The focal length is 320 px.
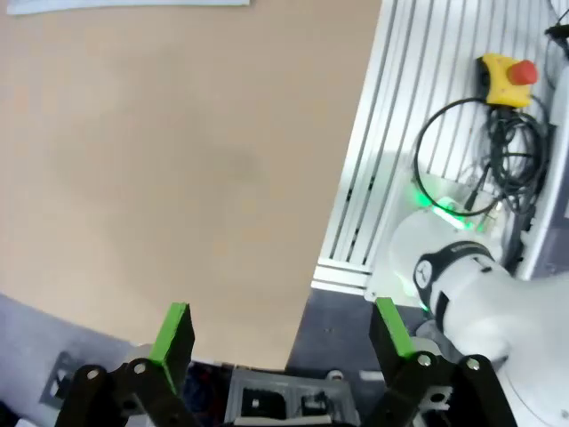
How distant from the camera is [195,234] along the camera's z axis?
36.5 centimetres

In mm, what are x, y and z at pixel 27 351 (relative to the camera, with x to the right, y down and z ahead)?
(-1769, 918, 1577)

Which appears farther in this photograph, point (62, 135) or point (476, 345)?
point (62, 135)

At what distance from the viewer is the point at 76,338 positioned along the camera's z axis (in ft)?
4.899

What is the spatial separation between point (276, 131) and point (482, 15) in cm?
43.0

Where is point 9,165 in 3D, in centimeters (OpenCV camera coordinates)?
(-38.1, -7.3, 32.7)

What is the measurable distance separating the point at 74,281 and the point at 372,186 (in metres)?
0.472

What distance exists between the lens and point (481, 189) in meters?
0.477

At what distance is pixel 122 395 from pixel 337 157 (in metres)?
0.303

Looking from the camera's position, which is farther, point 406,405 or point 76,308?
point 76,308

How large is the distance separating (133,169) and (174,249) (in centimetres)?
10.7

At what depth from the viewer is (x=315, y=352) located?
1387 millimetres

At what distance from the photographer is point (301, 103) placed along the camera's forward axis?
32.0cm

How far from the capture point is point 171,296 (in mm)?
394

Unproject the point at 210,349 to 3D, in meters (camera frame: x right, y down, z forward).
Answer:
(-0.104, 0.185, 0.425)

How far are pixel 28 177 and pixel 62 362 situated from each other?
6.215ft

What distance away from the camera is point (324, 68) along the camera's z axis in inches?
12.10

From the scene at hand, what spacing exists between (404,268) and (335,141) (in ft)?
0.834

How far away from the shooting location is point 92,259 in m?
0.375

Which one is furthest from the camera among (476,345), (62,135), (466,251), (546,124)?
(546,124)

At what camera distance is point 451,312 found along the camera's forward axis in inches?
13.28

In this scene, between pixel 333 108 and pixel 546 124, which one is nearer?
pixel 333 108

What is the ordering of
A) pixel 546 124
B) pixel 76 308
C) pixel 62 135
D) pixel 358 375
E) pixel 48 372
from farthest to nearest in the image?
pixel 48 372, pixel 358 375, pixel 546 124, pixel 76 308, pixel 62 135
